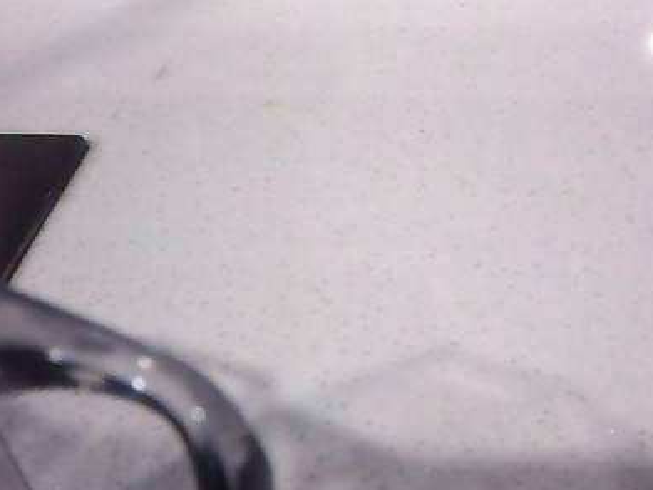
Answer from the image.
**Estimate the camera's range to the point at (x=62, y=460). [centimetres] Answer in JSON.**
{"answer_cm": 16.7}

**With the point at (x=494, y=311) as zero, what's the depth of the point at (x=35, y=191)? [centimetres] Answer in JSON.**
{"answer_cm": 4.8}

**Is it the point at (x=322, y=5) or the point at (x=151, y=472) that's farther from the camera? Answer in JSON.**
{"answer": "point at (x=322, y=5)"}

